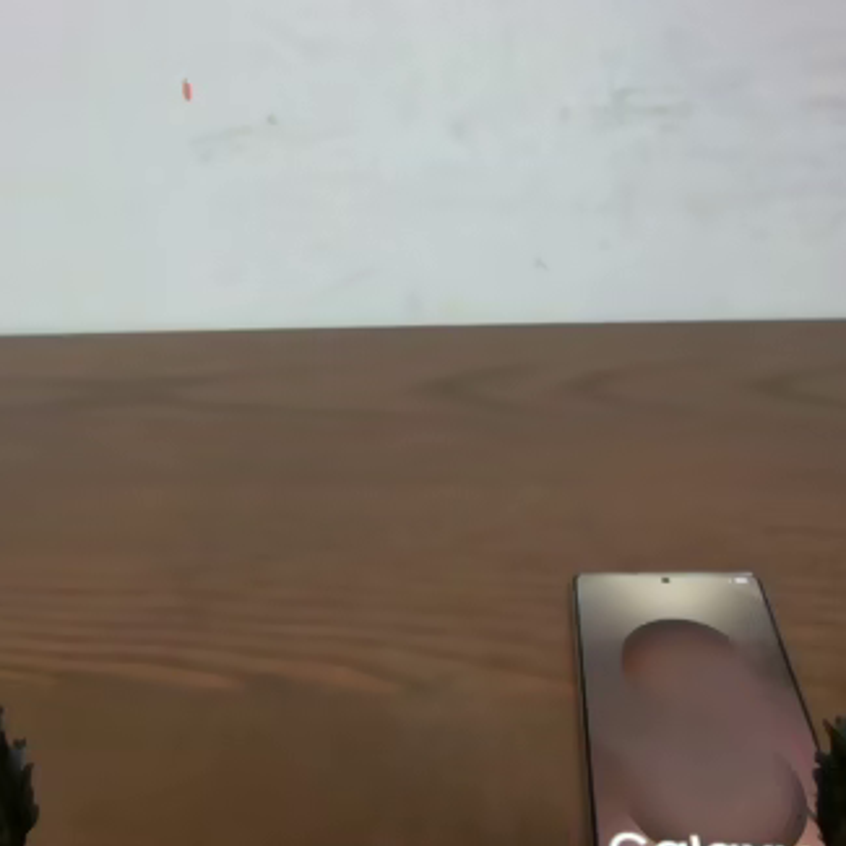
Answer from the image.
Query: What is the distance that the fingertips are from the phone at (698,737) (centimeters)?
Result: 21.9cm.
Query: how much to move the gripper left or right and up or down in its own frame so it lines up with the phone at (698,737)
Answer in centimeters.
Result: Right 10.0cm; down 13.2cm.
